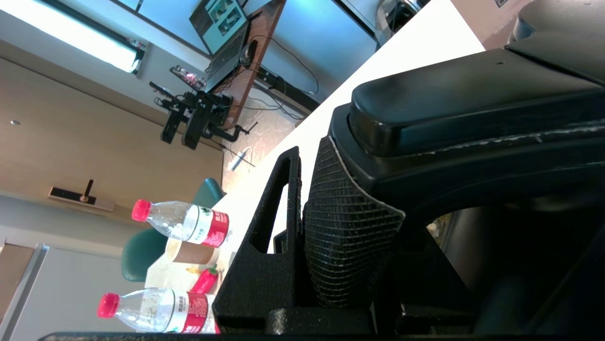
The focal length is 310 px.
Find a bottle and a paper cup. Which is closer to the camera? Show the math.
Bottle: at (183, 220), depth ~ 49.9 cm
Paper cup: at (183, 252), depth ~ 62.1 cm
Depths: 49.9 < 62.1
Answer: bottle
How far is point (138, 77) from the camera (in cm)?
312.7
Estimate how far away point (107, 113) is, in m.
2.468
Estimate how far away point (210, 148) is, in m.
3.076
